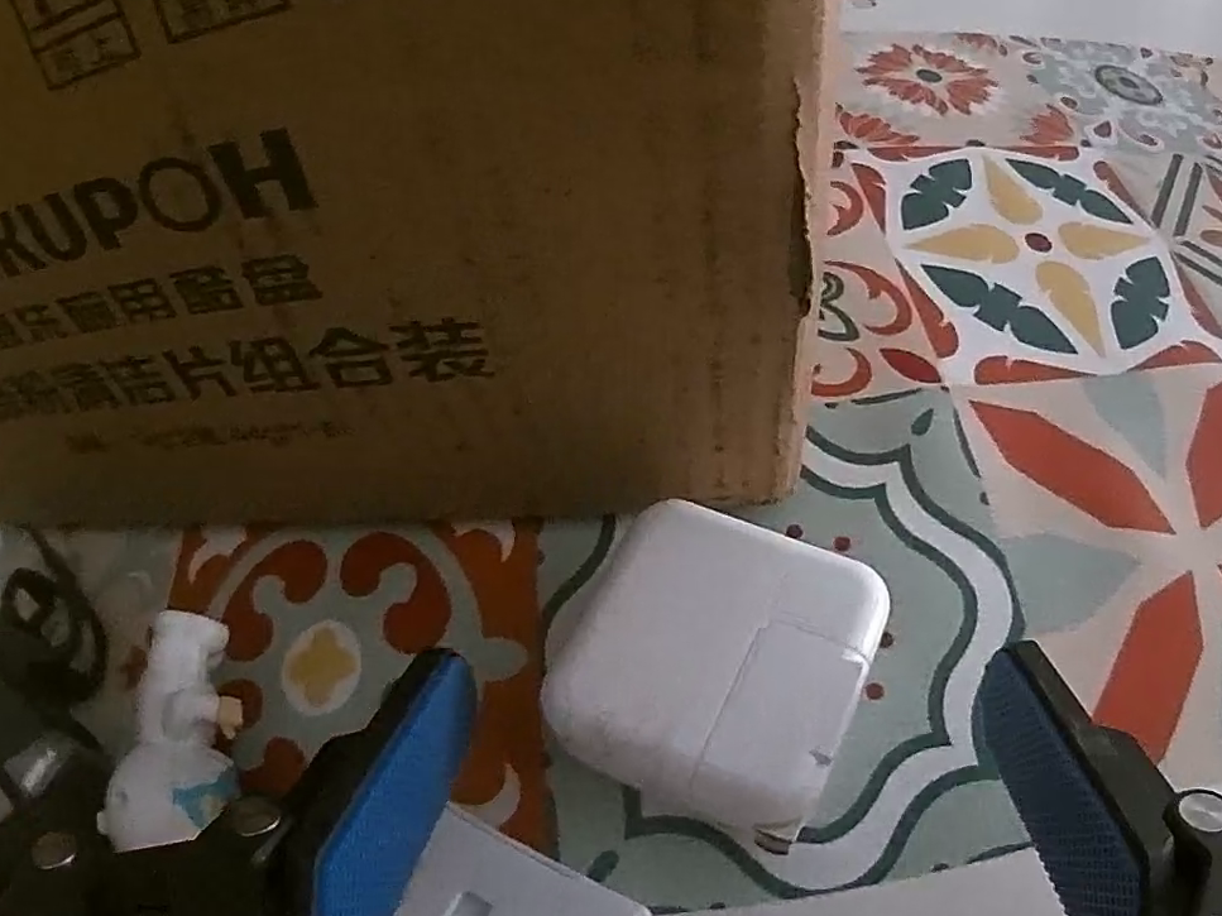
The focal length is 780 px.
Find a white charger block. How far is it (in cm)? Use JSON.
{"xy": [710, 674], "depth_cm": 10.6}
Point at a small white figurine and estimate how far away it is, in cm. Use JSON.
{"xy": [169, 782], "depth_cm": 9.8}
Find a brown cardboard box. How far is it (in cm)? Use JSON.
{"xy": [310, 104], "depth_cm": 7.3}
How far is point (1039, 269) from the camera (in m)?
0.195
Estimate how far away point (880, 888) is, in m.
0.112
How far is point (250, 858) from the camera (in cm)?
6.2
